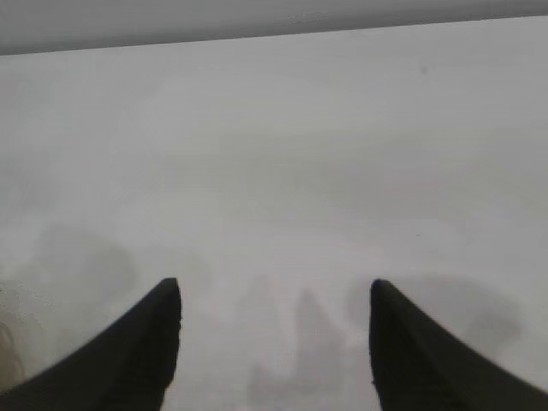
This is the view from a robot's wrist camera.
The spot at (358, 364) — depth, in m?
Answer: The depth of the spot at (358, 364) is 0.255 m.
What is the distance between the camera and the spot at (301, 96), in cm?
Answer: Along the camera's viewing axis, the spot at (301, 96) is 35.6 cm out.
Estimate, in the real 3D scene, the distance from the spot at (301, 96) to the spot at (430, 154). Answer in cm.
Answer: Going straight from the spot at (301, 96) to the spot at (430, 154) covers 11.5 cm.
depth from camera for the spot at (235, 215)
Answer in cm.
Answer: In this image, the depth of the spot at (235, 215) is roughly 32.7 cm.
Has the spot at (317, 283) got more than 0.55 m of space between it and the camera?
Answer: Nope.
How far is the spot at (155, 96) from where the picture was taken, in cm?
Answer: From where the picture was taken, the spot at (155, 96) is about 41.0 cm away.
